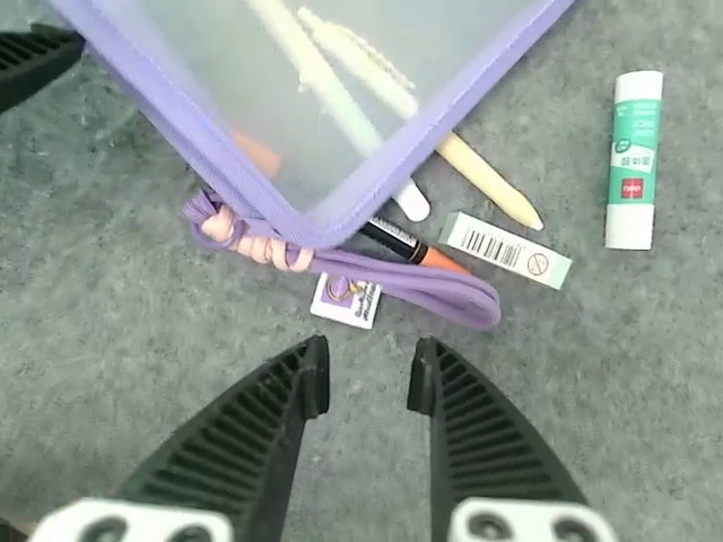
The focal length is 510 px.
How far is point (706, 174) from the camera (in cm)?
26.2
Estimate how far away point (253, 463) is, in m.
0.09
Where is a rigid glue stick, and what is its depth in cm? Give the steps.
Position in the image: (638, 89)
Edges: (628, 248), (640, 71)
Apparent size = sqrt((640 - 628)**2 + (248 - 71)**2) = 177 px
Actual size ~ 8.1 cm
Distance from the camera = focal length * actual size / apparent size = 510 * 8.1 / 177 = 23.3 cm
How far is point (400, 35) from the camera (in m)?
0.23
